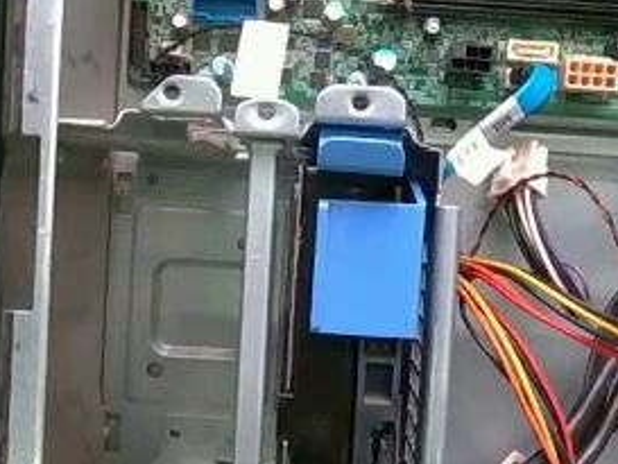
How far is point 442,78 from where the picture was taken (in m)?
0.309

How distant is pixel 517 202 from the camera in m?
0.304

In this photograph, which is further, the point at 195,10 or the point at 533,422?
the point at 195,10

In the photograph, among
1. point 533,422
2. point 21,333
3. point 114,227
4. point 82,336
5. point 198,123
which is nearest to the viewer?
point 21,333

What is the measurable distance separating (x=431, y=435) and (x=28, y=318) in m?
0.083

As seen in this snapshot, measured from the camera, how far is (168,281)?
0.329m

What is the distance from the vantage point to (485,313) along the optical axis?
0.265 m

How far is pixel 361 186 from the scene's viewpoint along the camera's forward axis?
0.572ft

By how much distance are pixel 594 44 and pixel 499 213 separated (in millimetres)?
67

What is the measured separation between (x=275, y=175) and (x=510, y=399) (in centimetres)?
18.6

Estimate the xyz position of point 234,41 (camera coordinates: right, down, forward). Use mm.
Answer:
(-25, -65, 308)

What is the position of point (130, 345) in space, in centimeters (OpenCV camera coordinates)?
(-6.5, 4.1, 33.0)

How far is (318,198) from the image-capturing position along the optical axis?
0.175 meters

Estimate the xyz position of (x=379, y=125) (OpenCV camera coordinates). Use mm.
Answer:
(13, -20, 171)

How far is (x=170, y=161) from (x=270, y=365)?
0.161 m

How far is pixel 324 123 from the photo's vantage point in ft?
0.565

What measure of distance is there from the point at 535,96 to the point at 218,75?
0.356 ft

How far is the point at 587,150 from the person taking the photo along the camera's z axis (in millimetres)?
321

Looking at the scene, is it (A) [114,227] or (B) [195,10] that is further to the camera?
(A) [114,227]

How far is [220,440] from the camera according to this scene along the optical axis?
330mm

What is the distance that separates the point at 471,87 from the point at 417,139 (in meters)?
0.139

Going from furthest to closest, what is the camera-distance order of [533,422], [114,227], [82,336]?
[114,227], [82,336], [533,422]

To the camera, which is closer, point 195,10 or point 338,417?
point 338,417
